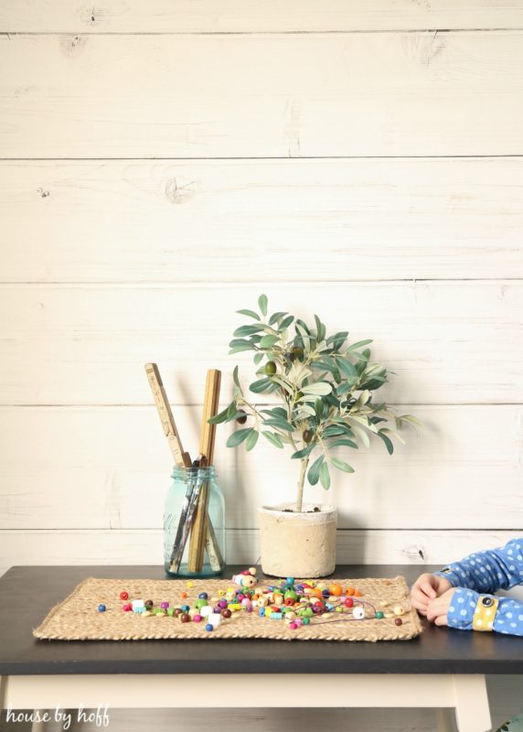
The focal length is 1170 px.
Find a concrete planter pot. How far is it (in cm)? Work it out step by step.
Pixel: (297, 540)
Edges: (260, 532), (335, 548)
Size in the image = sqrt((335 - 260)^2 + (548 - 532)^2) = 77 px
Physical size: about 11.7 cm
Depth = focal length * physical size / size in the image = 1170 * 11.7 / 77 = 177.8 cm
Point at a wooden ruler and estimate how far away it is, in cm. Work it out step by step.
Pixel: (208, 455)
Edges: (196, 570), (214, 369)
Size in the image = sqrt((214 - 196)^2 + (570 - 369)^2) = 202 px
Physical size: about 32.1 cm
Depth = focal length * physical size / size in the image = 1170 * 32.1 / 202 = 185.9 cm
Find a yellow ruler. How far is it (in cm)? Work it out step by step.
Pixel: (166, 415)
Edges: (148, 363), (185, 467)
Size in the image = sqrt((185 - 148)^2 + (467 - 363)^2) = 110 px
Physical size: about 17.6 cm
Depth = focal length * physical size / size in the image = 1170 * 17.6 / 110 = 187.2 cm
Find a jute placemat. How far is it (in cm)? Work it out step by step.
Pixel: (239, 626)
Edges: (49, 612), (417, 615)
Size in the image = sqrt((417 - 49)^2 + (615 - 612)^2) = 368 px
Physical size: about 49.3 cm
Depth = focal length * physical size / size in the image = 1170 * 49.3 / 368 = 156.7 cm
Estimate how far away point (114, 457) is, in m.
1.97
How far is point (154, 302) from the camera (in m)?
1.97
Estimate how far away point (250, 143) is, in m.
1.97
